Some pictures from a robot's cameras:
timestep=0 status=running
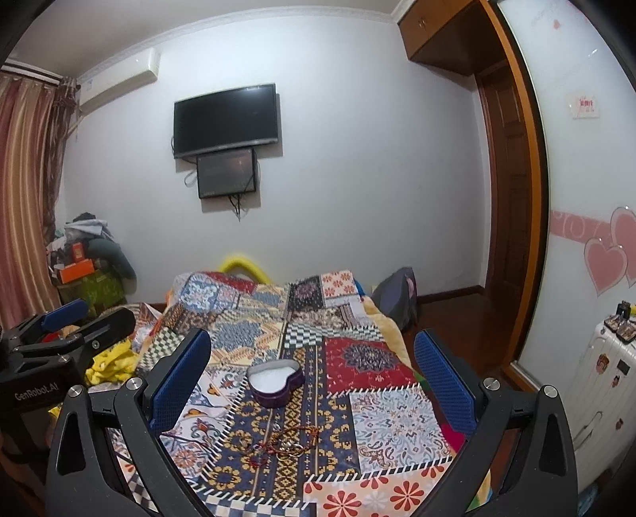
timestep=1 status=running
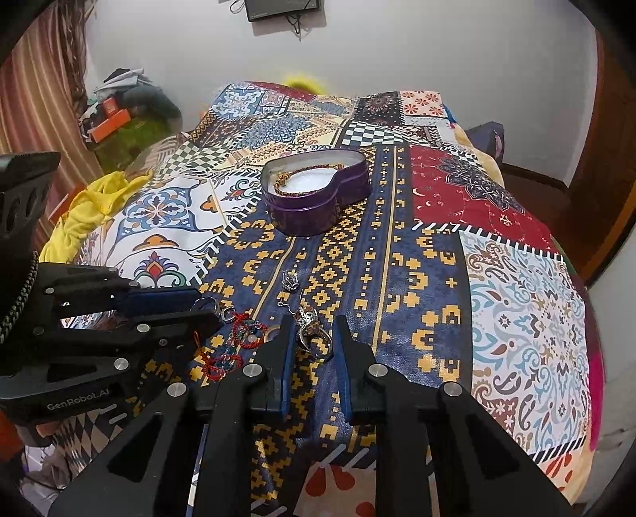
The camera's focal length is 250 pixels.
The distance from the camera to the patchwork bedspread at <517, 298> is 11 centimetres.
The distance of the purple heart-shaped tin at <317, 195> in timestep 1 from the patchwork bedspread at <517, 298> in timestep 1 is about 15 centimetres.
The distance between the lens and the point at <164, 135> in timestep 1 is 143 centimetres.
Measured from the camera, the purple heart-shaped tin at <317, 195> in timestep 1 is 17 centimetres away.
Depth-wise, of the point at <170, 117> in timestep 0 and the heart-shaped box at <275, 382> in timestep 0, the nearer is the heart-shaped box at <275, 382> in timestep 0.
